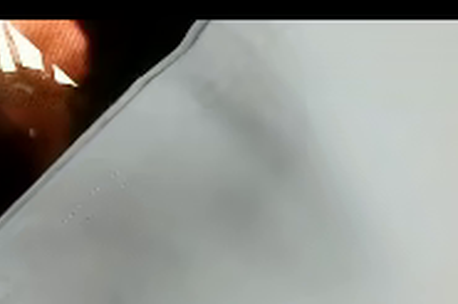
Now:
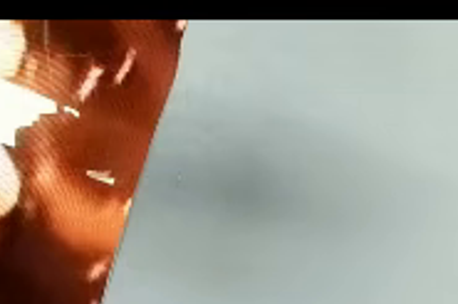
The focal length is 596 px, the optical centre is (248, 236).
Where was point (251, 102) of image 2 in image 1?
[455, 53]
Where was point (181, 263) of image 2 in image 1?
[322, 190]
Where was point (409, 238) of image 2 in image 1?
out of view
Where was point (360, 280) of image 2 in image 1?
[453, 270]
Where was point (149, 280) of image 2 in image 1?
[286, 196]
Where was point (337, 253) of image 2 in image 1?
[449, 236]
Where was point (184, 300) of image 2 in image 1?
[305, 230]
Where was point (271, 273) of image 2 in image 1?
[389, 233]
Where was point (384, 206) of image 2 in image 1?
out of view
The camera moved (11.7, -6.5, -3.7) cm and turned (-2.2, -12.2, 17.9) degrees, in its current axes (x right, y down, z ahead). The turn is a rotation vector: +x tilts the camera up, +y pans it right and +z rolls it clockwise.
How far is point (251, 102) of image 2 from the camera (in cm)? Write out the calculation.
Match in image 1: (455, 53)
Lens distortion: small
Corrected for the turn = (455, 53) rotated by (2.2, 12.2, -17.9) degrees = (532, -73)
Shift in x = 532 - 251 = 281 px
Pixels from centre = 532 - 248 = 284 px
Depth = (focal length × move right - pixels from centre × move ahead) / shift = (596 × 11.7 - 284 × (-3.7)) / 281 = (6973.2 - (-1050.8)) / 281 = 8024 / 281 = 28.6 cm
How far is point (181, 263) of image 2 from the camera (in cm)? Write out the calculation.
Match in image 1: (322, 190)
Lens distortion: small
Corrected for the turn = (322, 190) rotated by (2.2, 12.2, -17.9) degrees = (432, 122)
Shift in x = 432 - 181 = 251 px
Pixels from centre = 432 - 248 = 184 px
Depth = (focal length × move right - pixels from centre × move ahead) / shift = (596 × 11.7 - 184 × (-3.7)) / 251 = (6973.2 - (-680.8)) / 251 = 7654 / 251 = 30.5 cm
